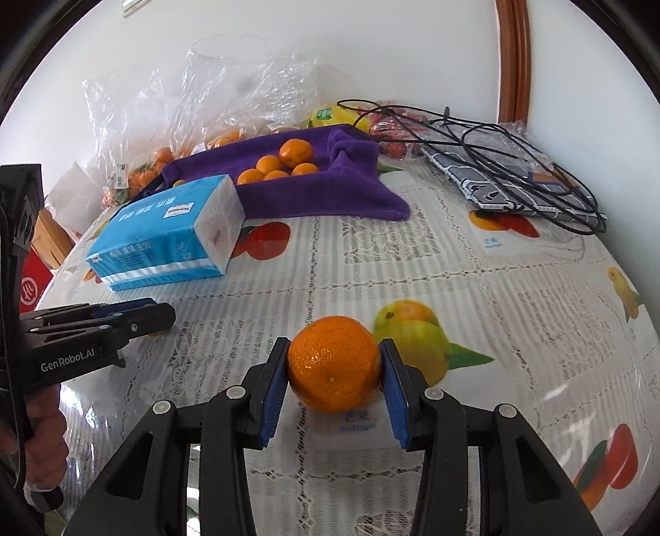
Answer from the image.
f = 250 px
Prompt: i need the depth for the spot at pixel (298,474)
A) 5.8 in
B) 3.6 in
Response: B) 3.6 in

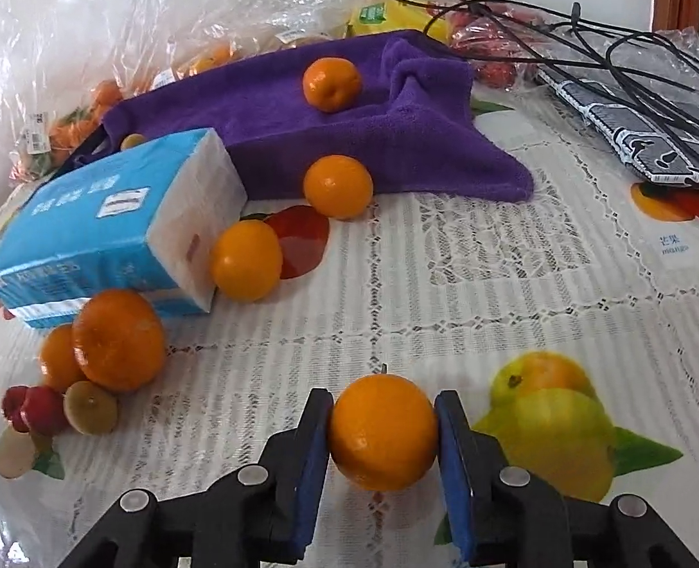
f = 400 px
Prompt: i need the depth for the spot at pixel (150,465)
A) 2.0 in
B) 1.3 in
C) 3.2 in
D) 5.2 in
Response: D) 5.2 in

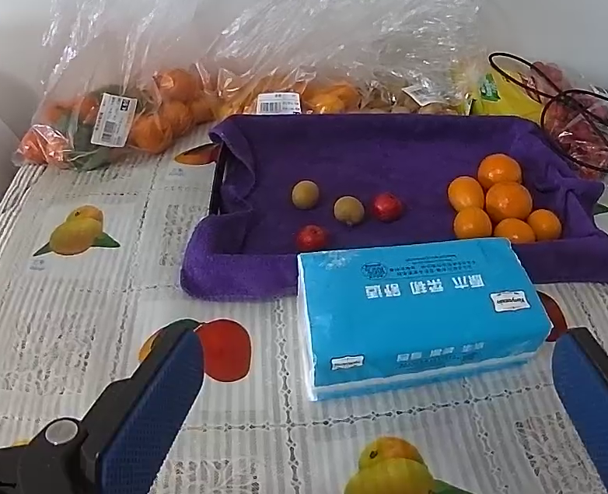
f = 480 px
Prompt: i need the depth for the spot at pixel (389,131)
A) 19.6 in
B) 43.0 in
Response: A) 19.6 in

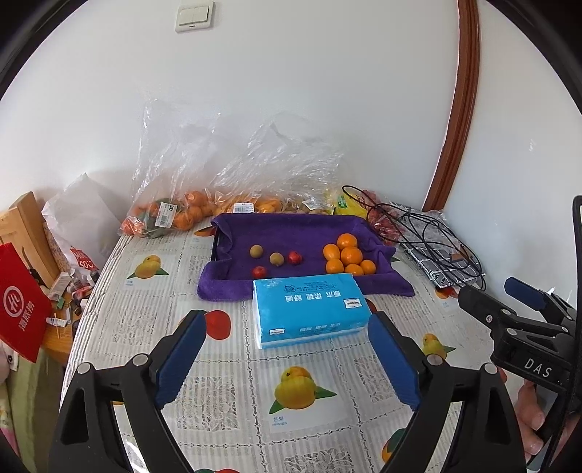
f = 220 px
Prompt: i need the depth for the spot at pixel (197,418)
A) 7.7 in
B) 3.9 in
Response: A) 7.7 in

